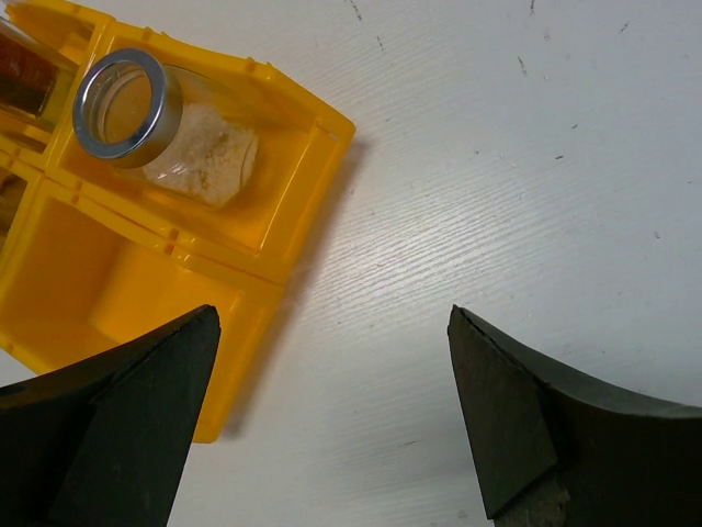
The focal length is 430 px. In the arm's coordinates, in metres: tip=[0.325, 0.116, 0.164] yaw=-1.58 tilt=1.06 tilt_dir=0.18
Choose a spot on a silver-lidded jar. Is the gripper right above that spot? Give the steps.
Silver-lidded jar: at (123, 101)
Where the gripper would land: (412, 325)
Gap right in the picture ≈ -0.157 m
Gap up in the picture ≈ 0.133 m
Picture right, in the arm's axes = (cos(yaw), sin(yaw)) = (cos(-1.58), sin(-1.58)) = (-0.009, -1.000)
Picture up, in the arm's axes = (-sin(yaw), cos(yaw)) = (1.000, -0.009)
Move = gap right × picture right + gap up × picture up = -0.157 × (-0.009, -1.000) + 0.133 × (1.000, -0.009) = (0.134, 0.156) m
New position = tip + move = (0.325, 0.116) + (0.134, 0.156) = (0.459, 0.272) m
Distance to move = √(0.134² + 0.156²) = 0.206 m
Lined up (within 0.02 m)? 0.206 ≥ 0.02, so no
